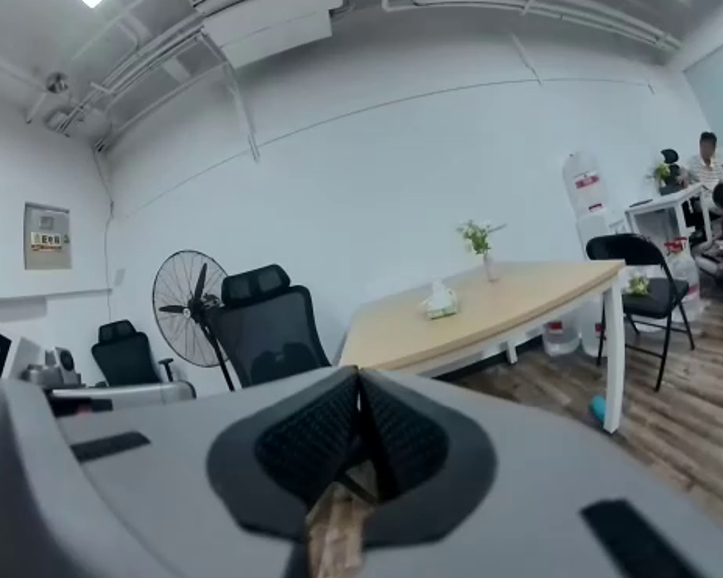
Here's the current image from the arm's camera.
> Looking at this photo, what's the depth of the surface at (256,50)?
Roughly 116 cm.
> Depth reading at the surface at (164,273)?
132 cm or so.
> Could you estimate how far the surface at (298,108) is from the camera?
Maybe 146 cm.
> Give the depth of the surface at (557,181) relative to the camera.
The depth is 138 cm.
> Find the distance between the surface at (485,63) and the camera.
Maybe 130 cm.
